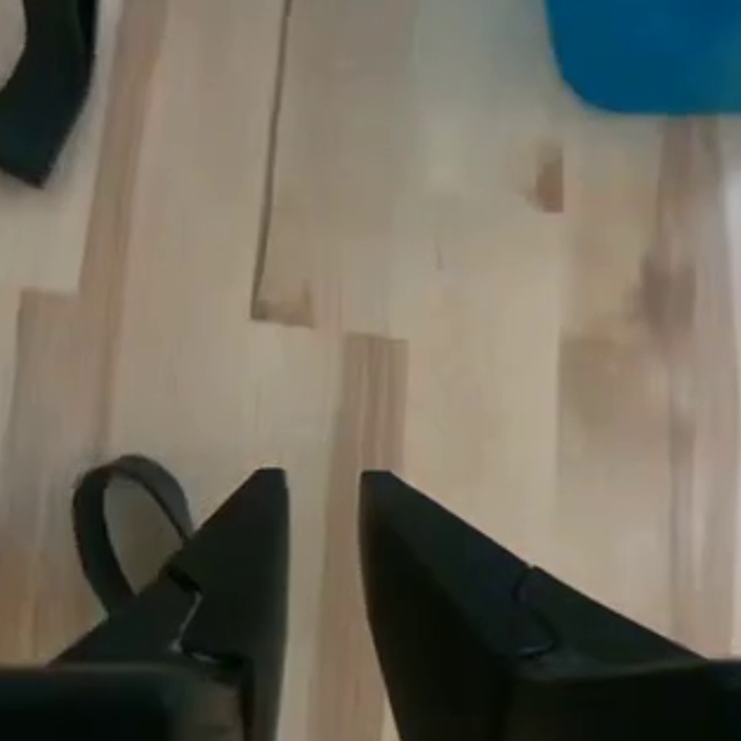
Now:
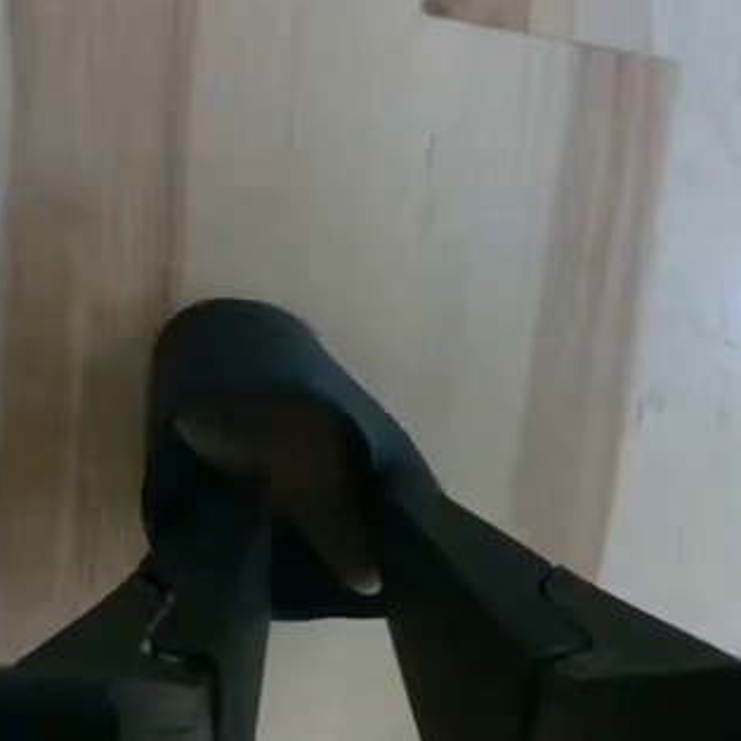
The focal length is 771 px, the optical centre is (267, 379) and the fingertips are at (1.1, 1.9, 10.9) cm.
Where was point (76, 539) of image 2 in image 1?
[33, 626]
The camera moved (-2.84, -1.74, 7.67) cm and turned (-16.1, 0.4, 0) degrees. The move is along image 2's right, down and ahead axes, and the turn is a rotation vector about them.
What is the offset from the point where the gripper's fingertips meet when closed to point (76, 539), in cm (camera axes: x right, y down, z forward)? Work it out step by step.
In image 1: (33, 626)
Lens distortion: small
Without the rotation = (33, 626) rotated by (16.1, -0.4, 0) degrees = (38, 402)
Shift in y = 402 - 539 = -137 px
Pixels from centre = 402 - 379 = 23 px
Depth = (focal length × move down - pixels from centre × move ahead) / shift = (771 × (-1.74) - 23 × 7.67) / (-137) = (-1341.54 - 176.41) / (-137) = -1517.95 / (-137) = 11.1 cm
Right of the camera = (x - centre x) × depth / focal length = (76 - 267) × 11.1 / 771 = -2.7 cm
Down from the camera = (y - centre y) × depth / focal length = (539 - 379) × 11.1 / 771 = 2.3 cm
Offset = (right, down, depth) - fingertips = (-2.7, 2.3, 11.1) - (1.1, 1.9, 10.9) = (-3.8, 0.4, 0.2) cm
Would the fingertips close on that exact spot? maybe
